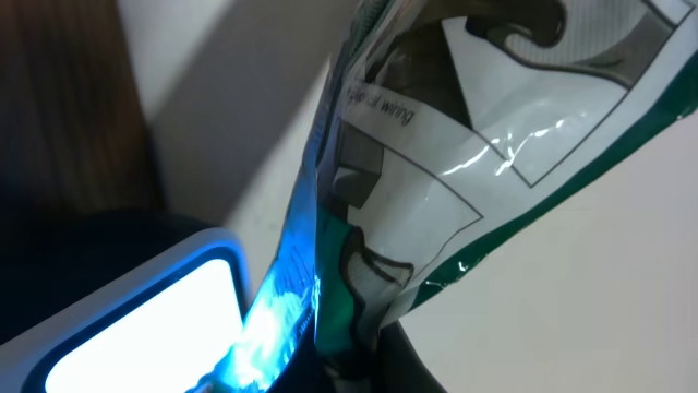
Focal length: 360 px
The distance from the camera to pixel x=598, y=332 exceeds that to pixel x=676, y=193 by 4 centimeters.
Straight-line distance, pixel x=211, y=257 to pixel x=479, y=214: 13 centimeters.
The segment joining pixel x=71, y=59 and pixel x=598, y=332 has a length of 31 centimeters.
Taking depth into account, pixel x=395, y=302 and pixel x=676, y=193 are 16 centimeters apart.
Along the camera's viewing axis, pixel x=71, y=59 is 17 centimeters out.
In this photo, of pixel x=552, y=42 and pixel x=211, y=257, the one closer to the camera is pixel x=552, y=42.
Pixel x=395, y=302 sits 7 centimeters from the camera.
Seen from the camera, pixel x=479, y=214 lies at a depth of 6 centimeters.
